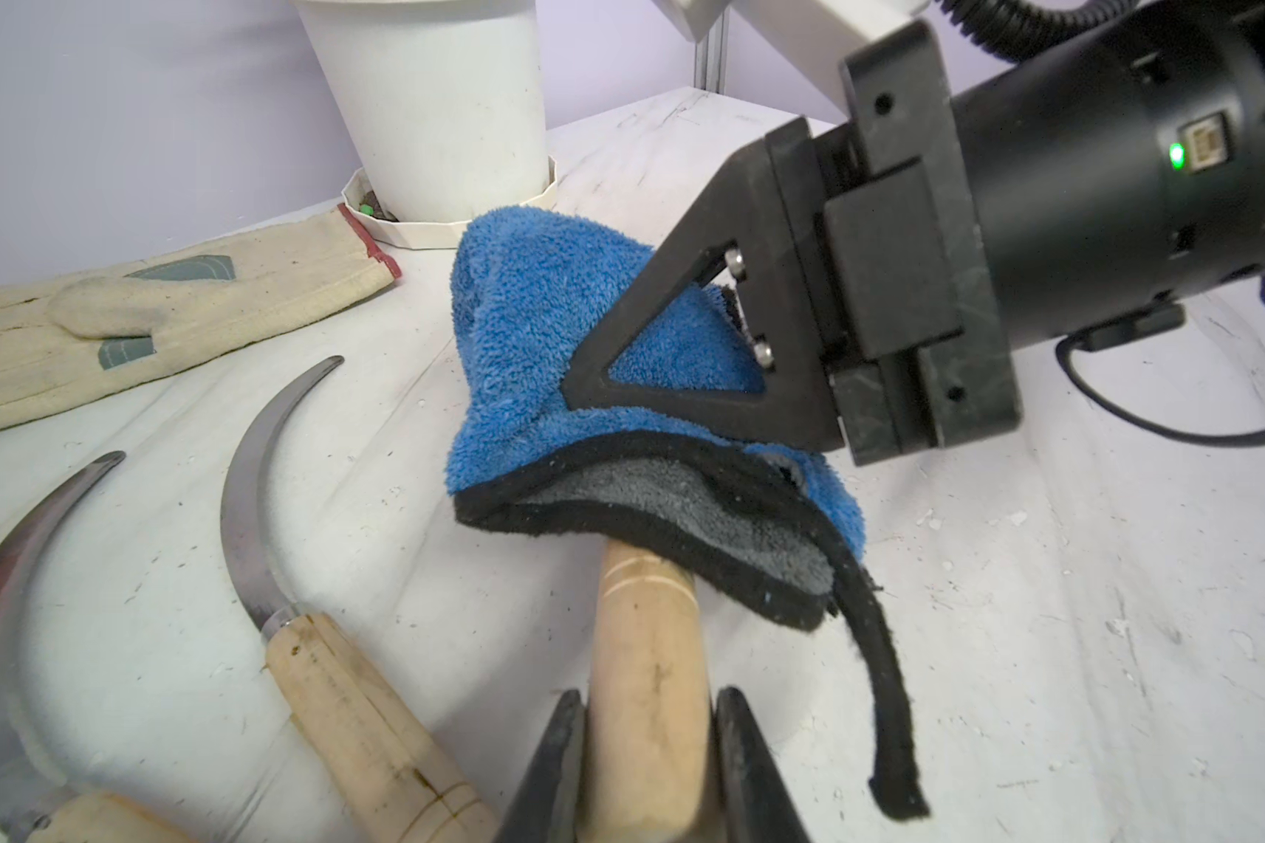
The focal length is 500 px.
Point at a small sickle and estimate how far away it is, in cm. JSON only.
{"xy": [646, 637], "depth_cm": 9.1}
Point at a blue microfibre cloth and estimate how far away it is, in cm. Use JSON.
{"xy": [543, 330], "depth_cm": 14.0}
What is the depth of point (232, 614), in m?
0.183
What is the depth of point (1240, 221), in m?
0.088
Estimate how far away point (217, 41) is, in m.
0.353
